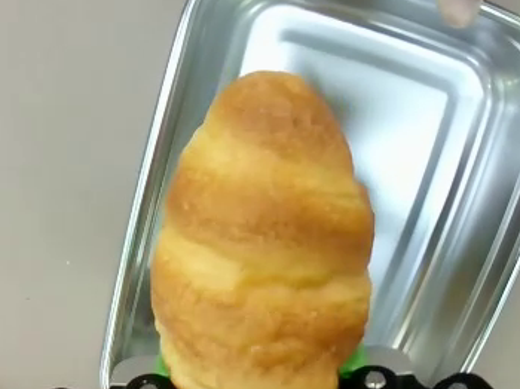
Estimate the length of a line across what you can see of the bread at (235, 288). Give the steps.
Physical size ~ 4.6 cm
Endpoints: (150, 288), (372, 288)
Size in pixels = 372 - 150 = 222 px
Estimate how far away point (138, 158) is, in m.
0.22
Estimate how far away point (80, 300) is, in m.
0.24
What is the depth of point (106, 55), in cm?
21.4
